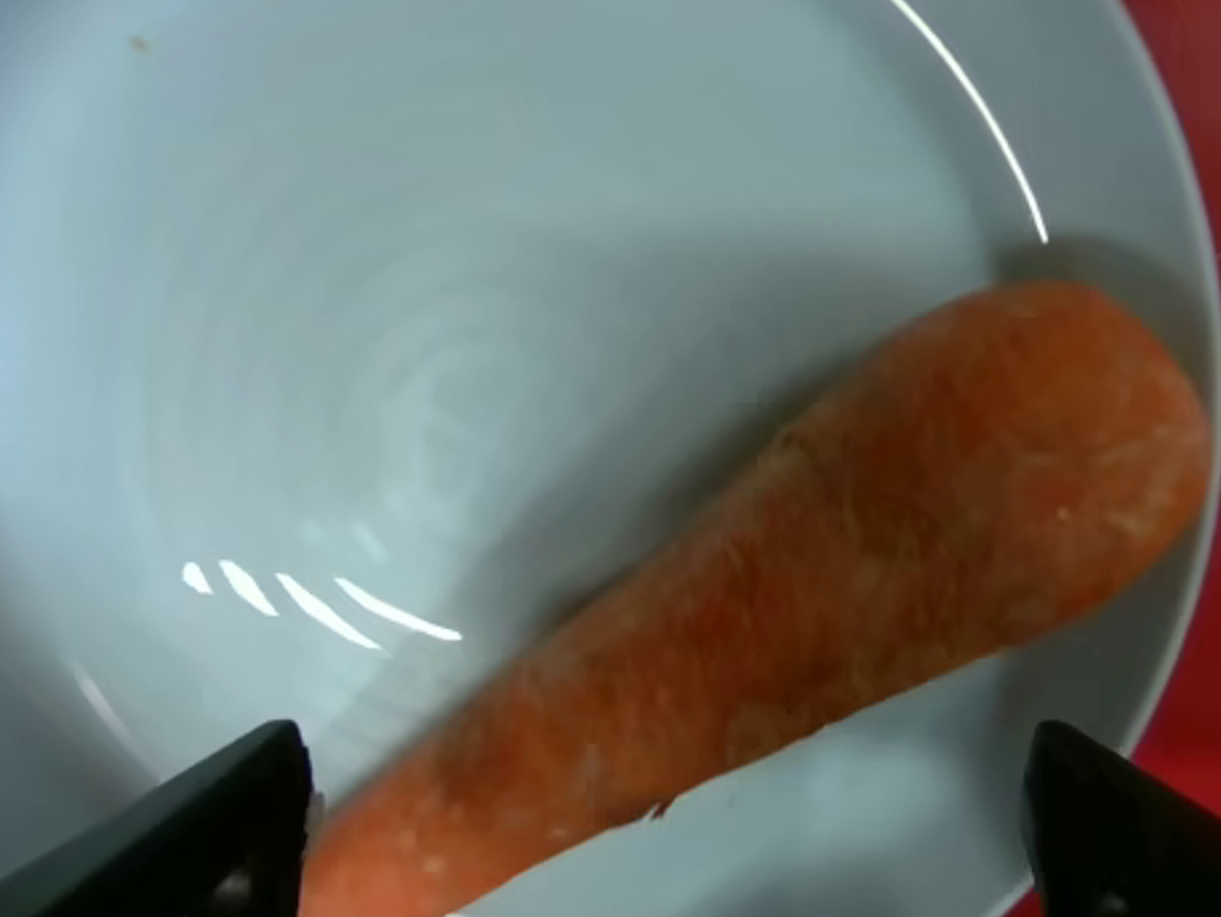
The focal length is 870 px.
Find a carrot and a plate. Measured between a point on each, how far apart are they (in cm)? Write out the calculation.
Carrot: pixel (977, 486), depth ≈ 8.2 cm
Plate: pixel (347, 273), depth ≈ 12.0 cm
Offset in the image plane ≈ 7.9 cm
Depth offset = 12.0 - 8.2 = 3.8 cm
Distance = sqrt(offset in the image plane^2 + depth offset^2) = sqrt(7.9^2 + 3.8^2) = 8.8 cm
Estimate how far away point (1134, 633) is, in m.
0.110
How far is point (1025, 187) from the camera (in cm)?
10.9
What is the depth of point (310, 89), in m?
0.115
